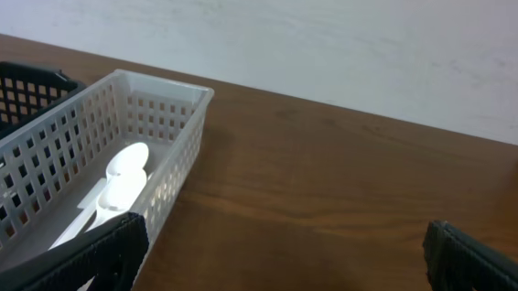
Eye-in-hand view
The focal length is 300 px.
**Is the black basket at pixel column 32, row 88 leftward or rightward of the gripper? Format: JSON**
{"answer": "left"}

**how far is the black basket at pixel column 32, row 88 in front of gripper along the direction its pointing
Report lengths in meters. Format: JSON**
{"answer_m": 0.261}

